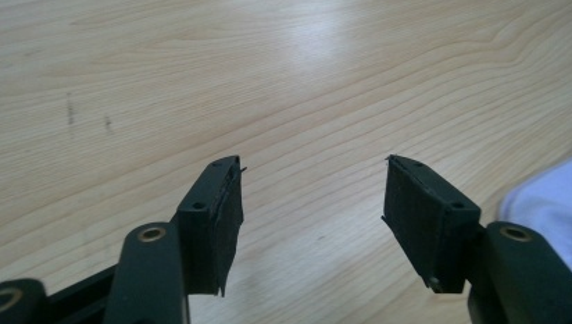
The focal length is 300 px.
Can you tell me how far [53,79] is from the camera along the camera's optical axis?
205mm

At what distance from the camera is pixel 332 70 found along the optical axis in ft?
0.71

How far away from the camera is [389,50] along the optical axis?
0.757 ft

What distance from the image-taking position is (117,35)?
232mm

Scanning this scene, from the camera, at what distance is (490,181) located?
171 millimetres

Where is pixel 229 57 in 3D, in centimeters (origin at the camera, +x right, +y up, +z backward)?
(-4.1, 7.7, -22.1)

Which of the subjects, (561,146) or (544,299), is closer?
(544,299)

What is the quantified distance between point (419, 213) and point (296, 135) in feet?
0.36

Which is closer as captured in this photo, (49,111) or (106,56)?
(49,111)

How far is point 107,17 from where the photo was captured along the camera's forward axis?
9.62 inches

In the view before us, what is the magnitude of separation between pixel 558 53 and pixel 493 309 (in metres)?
0.27

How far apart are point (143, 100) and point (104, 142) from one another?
0.04 metres

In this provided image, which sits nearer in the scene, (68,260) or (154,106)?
(68,260)

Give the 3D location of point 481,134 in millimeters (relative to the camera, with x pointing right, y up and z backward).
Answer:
(123, 17, -189)

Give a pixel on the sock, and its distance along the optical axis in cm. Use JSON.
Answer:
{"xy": [544, 203], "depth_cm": 16.0}

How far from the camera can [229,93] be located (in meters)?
0.20

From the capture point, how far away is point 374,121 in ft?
0.63

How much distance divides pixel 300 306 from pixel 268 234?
3.6cm
